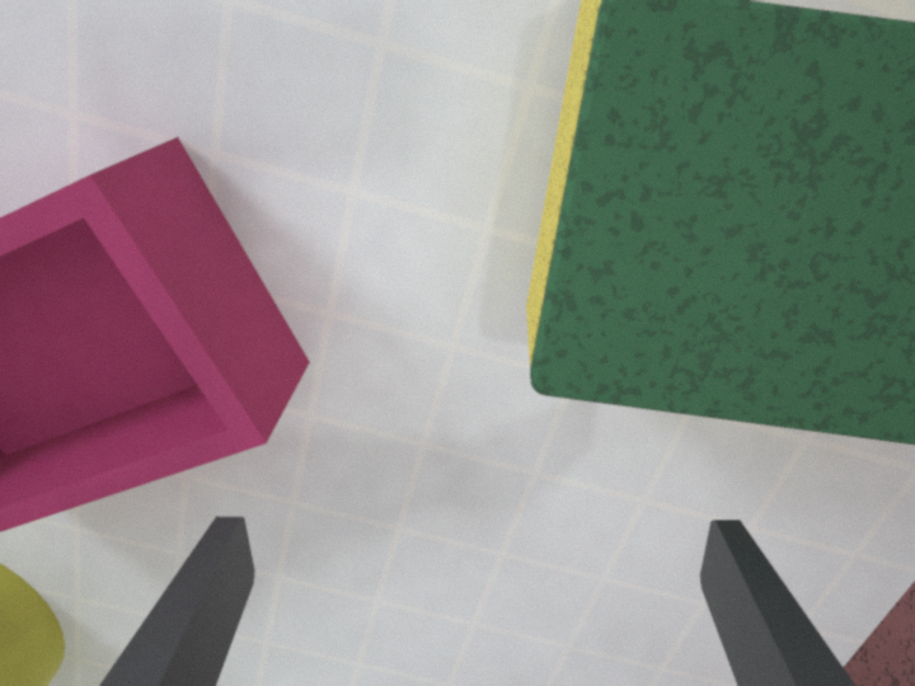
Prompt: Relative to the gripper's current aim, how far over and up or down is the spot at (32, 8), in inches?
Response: left by 3.7 inches, up by 3.5 inches

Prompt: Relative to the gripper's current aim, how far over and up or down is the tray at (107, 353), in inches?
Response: left by 3.8 inches, up by 0.3 inches

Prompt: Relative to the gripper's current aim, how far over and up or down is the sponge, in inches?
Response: right by 1.7 inches, up by 2.3 inches

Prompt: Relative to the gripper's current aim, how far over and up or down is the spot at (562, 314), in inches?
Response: right by 0.6 inches, up by 1.5 inches

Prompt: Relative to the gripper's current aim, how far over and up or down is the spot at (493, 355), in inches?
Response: right by 0.2 inches, up by 0.4 inches

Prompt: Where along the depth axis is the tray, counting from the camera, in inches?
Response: 6.9 inches

